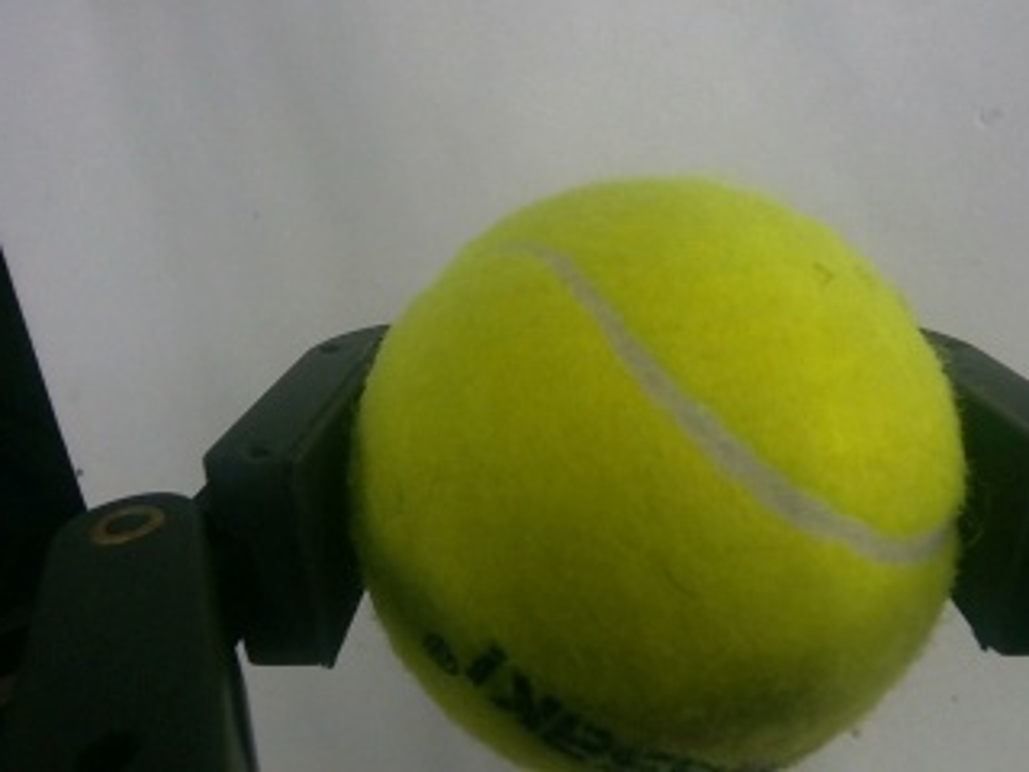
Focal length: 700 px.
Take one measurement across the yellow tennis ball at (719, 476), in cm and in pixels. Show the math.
Real size ≈ 6.6 cm
Opposite edges: (355, 476), (963, 476)
Apparent size = 963 − 355 = 608 px
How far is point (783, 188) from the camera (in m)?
0.171
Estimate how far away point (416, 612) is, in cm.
7.0
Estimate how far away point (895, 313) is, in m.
0.076
